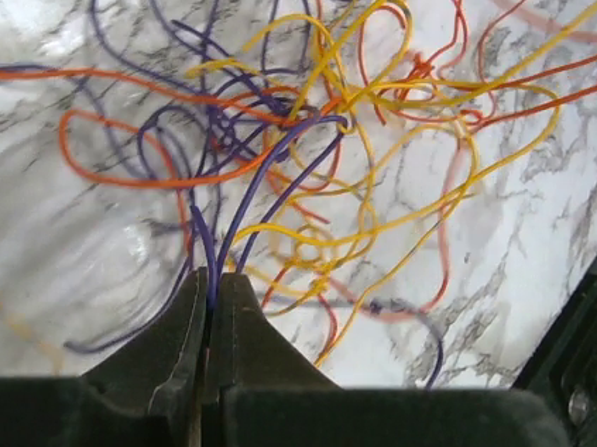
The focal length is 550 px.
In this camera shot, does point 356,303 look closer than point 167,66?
No

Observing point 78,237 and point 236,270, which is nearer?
point 78,237

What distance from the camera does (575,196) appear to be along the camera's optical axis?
44.6 cm

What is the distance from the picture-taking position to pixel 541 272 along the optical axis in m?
0.415

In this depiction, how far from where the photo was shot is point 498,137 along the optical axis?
1.222ft

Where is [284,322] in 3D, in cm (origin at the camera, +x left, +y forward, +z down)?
(0.7, 25.7, 4.6)

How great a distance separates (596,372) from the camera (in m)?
0.453

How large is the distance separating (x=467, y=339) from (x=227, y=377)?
304 millimetres

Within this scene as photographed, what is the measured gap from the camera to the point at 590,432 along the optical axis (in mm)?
456

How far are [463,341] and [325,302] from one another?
12.4 centimetres

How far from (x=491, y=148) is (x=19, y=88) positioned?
0.947 feet

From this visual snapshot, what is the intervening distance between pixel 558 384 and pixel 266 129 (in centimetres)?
31.6

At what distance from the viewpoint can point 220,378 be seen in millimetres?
78

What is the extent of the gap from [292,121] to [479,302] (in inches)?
7.36

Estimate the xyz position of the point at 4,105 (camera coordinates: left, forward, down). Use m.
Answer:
(0.097, 0.173, -0.039)

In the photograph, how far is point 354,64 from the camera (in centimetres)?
28.2

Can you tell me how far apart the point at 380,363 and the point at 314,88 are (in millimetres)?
149

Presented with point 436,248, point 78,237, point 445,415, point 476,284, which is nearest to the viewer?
point 445,415

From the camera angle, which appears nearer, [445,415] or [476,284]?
[445,415]

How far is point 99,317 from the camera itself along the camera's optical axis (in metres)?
0.198

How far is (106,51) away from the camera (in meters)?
0.196

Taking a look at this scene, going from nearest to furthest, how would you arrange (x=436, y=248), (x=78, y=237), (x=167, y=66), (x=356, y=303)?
(x=78, y=237) → (x=167, y=66) → (x=356, y=303) → (x=436, y=248)

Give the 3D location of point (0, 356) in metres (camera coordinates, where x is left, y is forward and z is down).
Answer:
(0.099, 0.175, 0.044)
